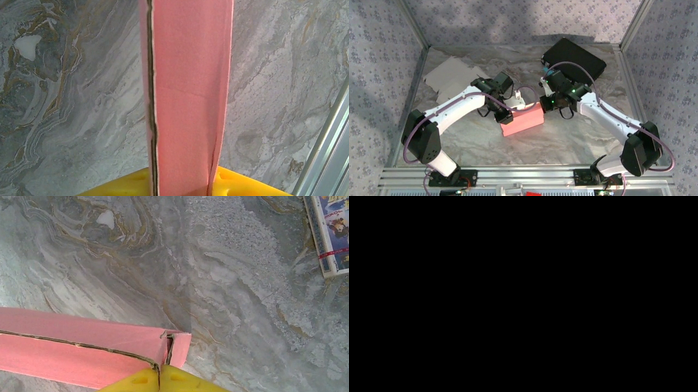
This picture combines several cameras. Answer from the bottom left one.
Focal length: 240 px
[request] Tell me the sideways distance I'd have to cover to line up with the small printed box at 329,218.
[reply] Compared with the fingertips, the small printed box at 329,218 sits off to the side by 140 millimetres to the right.
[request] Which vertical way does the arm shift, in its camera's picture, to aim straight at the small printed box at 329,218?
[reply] For the jaws to point directly at the small printed box at 329,218, the camera frame direction is up.
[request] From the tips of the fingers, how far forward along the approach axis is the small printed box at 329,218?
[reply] Counting only the direction the gripper points, the small printed box at 329,218 is ahead of the jaw tips by 127 millimetres.
